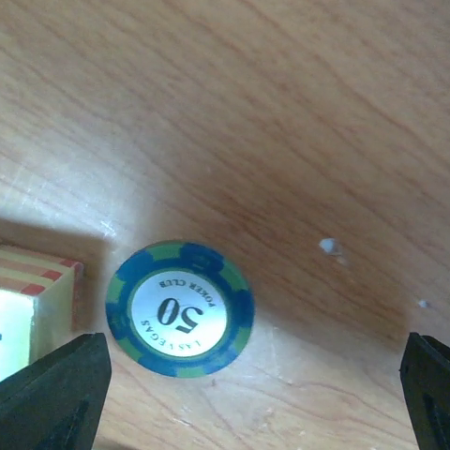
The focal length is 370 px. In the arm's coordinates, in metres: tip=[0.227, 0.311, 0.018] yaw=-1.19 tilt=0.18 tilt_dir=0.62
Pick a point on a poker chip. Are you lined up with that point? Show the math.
Poker chip: pixel (180, 304)
Spot straight below the gripper: (256, 338)
Gap right in the image ≈ -0.020 m
Gap up in the image ≈ 0.011 m
Image right, in the arm's axes = (cos(yaw), sin(yaw)) = (cos(-1.19), sin(-1.19)) = (0.372, -0.928)
Image up, in the arm's axes = (-sin(yaw), cos(yaw)) = (0.928, 0.372)
Move = gap right × image right + gap up × image up = -0.020 × (0.372, -0.928) + 0.011 × (0.928, 0.372) = (0.003, 0.023) m
New position = tip + move = (0.227, 0.311) + (0.003, 0.023) = (0.230, 0.334) m
Length of the move = √(0.003² + 0.023²) = 0.023 m
Lined up (within 0.02 m)? 0.023 ≥ 0.02, so no
